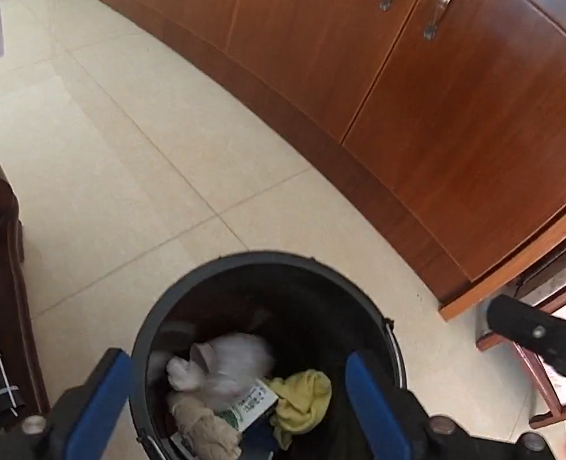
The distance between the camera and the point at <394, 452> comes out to 0.071m.
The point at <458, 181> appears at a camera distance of 0.555m.
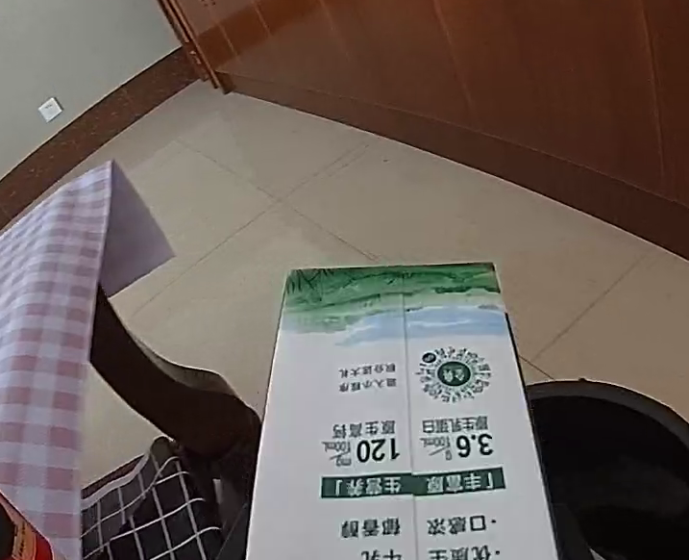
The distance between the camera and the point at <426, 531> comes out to 0.090m.
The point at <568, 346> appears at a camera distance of 0.726m.
